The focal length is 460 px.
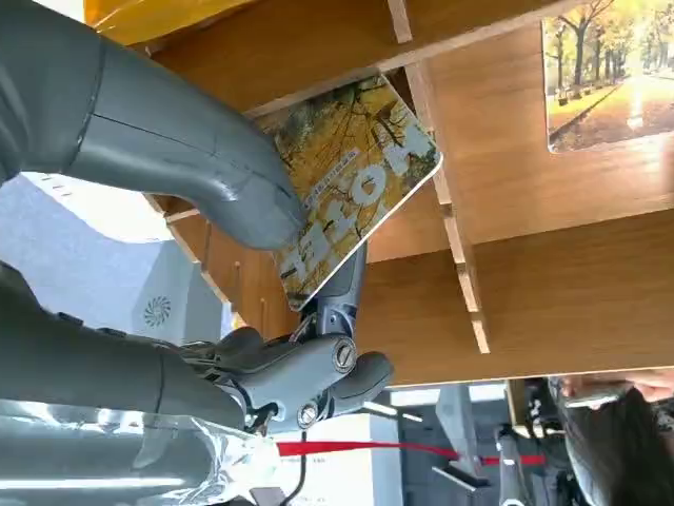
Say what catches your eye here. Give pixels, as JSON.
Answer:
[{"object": "hotel card", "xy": [357, 183]}]

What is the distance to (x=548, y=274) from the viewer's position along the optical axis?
24.7cm

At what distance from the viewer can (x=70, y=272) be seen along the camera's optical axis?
2.393 meters

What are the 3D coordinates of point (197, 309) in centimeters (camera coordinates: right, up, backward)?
(-41.7, -16.8, -132.9)

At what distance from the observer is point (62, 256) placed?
2203 mm

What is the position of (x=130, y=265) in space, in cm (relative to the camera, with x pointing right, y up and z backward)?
(-110.9, -6.4, -235.1)

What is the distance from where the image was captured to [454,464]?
338.6cm

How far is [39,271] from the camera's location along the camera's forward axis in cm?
234.6

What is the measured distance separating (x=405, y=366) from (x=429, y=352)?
0.015 metres

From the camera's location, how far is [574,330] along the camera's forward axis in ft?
0.754

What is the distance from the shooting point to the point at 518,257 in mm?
257

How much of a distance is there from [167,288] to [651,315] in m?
1.300

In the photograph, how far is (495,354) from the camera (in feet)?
0.783
